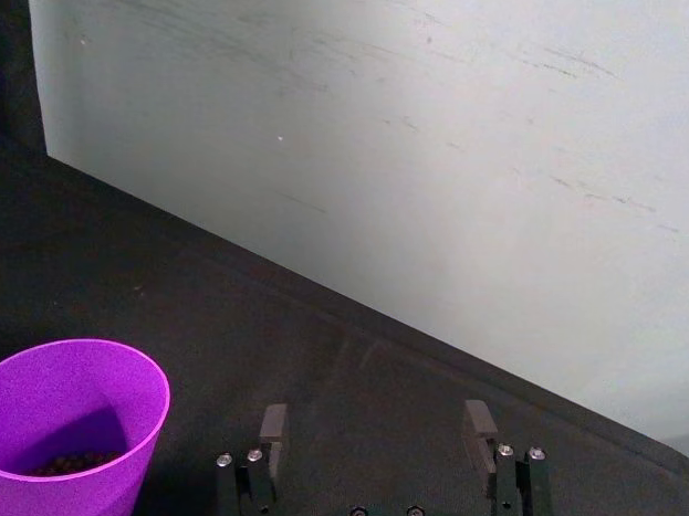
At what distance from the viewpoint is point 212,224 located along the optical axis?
32.31 inches

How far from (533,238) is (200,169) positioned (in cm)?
57.2

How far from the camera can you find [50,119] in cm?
85.9

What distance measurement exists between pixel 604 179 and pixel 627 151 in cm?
4.3

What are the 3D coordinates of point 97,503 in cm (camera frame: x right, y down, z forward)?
(-8.7, 8.6, 15.2)

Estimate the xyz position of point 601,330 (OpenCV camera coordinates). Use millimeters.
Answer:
(397, 113, 668)

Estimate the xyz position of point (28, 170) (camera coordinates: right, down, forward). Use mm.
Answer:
(-323, -89, 441)

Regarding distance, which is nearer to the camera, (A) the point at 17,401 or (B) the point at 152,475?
(A) the point at 17,401

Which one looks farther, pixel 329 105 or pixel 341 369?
pixel 329 105

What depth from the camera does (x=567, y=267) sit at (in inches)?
25.44

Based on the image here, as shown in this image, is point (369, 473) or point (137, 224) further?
point (137, 224)

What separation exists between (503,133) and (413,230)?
0.643ft

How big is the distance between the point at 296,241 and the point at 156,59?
389mm

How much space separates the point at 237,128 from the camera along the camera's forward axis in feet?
2.391

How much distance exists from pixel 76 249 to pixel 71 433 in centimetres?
20.6

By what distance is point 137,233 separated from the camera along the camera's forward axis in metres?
0.408

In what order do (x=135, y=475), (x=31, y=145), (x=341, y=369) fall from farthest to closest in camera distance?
(x=31, y=145)
(x=341, y=369)
(x=135, y=475)

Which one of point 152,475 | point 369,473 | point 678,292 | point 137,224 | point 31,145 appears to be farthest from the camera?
point 31,145

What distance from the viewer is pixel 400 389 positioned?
345 mm

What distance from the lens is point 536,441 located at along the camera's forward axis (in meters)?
0.358

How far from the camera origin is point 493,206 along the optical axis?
2.119 feet

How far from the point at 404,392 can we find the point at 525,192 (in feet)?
1.334

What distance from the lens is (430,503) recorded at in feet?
0.922
